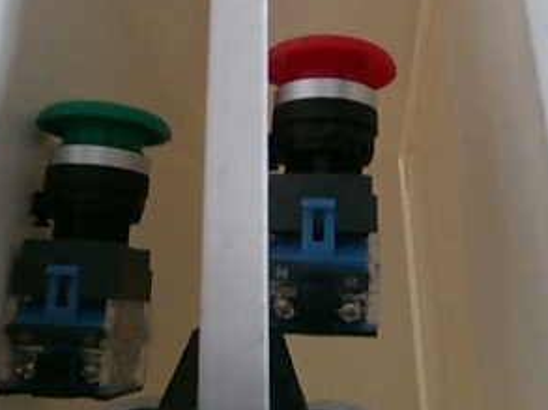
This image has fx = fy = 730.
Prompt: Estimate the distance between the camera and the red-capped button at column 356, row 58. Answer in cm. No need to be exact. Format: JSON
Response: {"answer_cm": 19}

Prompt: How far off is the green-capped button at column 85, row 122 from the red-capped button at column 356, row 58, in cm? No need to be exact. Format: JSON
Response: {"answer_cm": 8}

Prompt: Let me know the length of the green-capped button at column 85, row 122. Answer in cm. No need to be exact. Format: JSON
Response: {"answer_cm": 4}

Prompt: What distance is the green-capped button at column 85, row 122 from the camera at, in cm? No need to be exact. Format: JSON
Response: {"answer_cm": 20}

